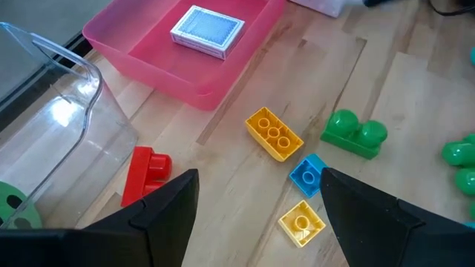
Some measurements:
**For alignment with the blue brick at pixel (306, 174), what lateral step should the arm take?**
For the blue brick at pixel (306, 174): 5.9 centimetres to the right.

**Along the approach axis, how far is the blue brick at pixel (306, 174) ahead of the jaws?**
12.5 centimetres forward.

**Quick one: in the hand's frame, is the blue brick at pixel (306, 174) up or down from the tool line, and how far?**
The up/down offset of the blue brick at pixel (306, 174) from the tool axis, in the tool frame, is 6.8 centimetres down.

